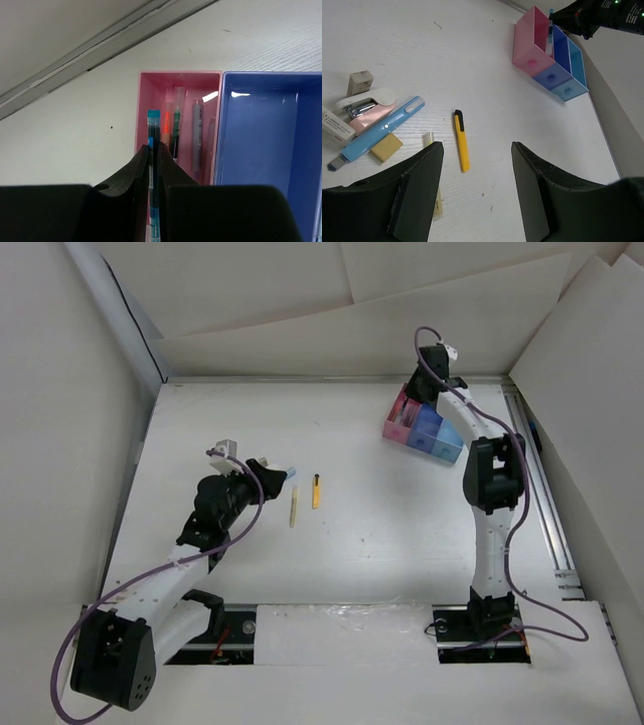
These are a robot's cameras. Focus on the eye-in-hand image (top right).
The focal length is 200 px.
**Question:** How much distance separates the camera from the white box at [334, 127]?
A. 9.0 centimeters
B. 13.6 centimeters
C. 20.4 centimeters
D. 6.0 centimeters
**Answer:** C.

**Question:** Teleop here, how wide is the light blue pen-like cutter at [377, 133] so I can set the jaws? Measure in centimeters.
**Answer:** 1.9 centimeters

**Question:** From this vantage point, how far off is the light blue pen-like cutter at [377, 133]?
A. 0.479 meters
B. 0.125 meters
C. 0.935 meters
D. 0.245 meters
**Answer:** D.

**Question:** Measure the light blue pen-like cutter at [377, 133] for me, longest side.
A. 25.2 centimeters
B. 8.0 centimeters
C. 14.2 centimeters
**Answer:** C.

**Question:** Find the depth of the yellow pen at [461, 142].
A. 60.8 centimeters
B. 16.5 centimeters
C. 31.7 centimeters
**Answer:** C.

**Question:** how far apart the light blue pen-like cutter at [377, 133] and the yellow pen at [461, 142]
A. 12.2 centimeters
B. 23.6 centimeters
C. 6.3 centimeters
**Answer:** A.

